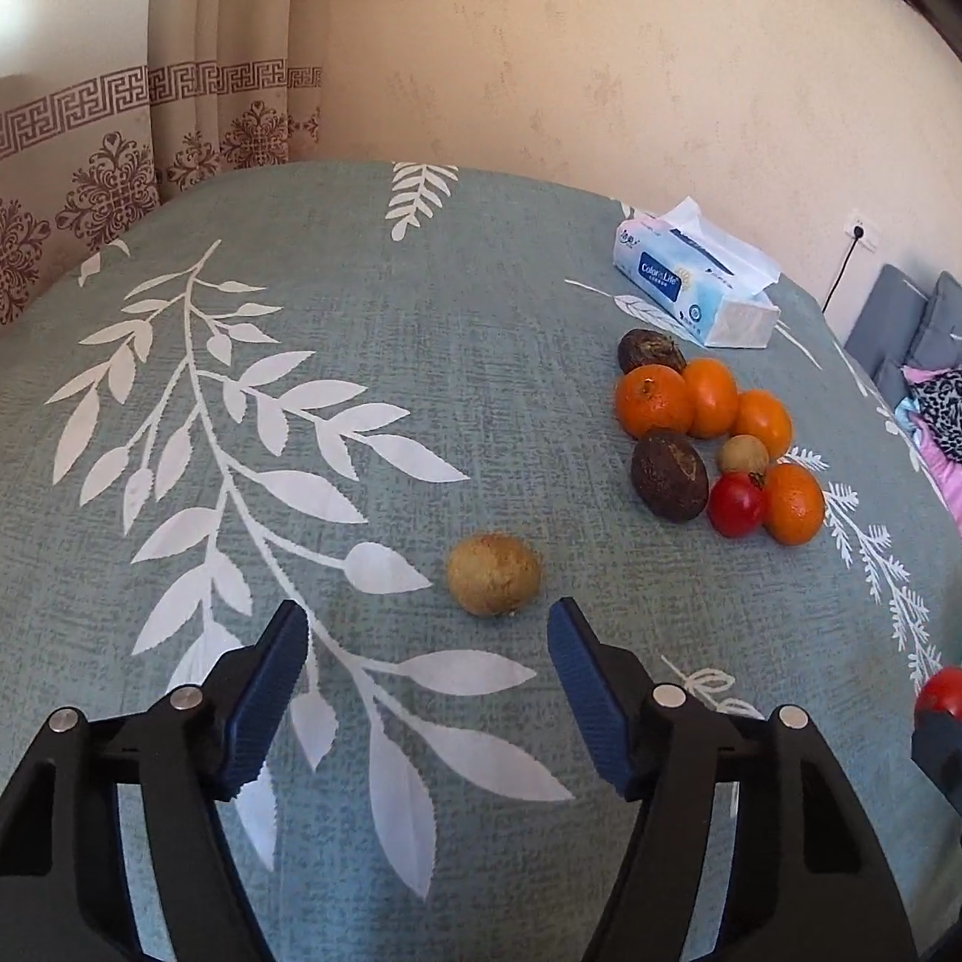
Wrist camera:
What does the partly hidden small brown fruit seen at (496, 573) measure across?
around 0.028 meters
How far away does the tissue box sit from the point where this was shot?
around 0.253 meters
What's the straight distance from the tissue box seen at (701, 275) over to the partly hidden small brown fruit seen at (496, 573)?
around 0.276 meters
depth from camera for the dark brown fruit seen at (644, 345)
around 0.220 meters
